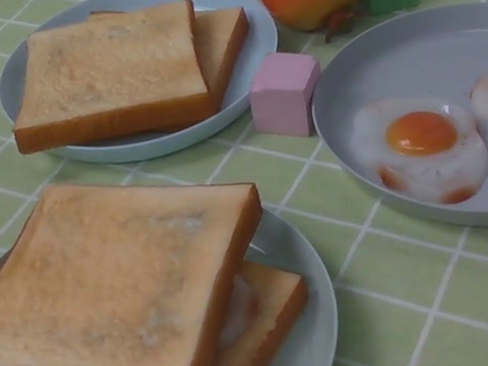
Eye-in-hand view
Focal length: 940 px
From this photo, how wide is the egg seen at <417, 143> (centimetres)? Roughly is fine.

7 centimetres

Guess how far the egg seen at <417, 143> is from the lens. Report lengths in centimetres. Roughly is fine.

51 centimetres

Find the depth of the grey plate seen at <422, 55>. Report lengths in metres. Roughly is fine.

0.59 metres

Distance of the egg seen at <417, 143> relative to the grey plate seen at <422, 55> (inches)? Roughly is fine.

4 inches

